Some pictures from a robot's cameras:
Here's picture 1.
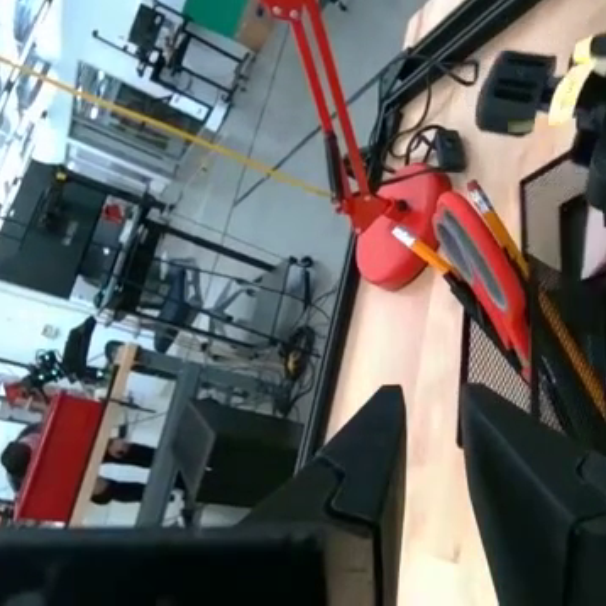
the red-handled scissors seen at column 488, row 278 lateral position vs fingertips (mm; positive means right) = 49
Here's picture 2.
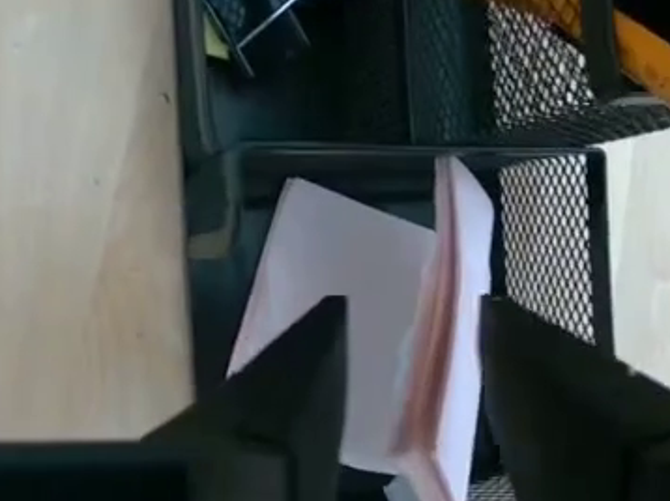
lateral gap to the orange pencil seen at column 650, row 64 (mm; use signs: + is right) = 38
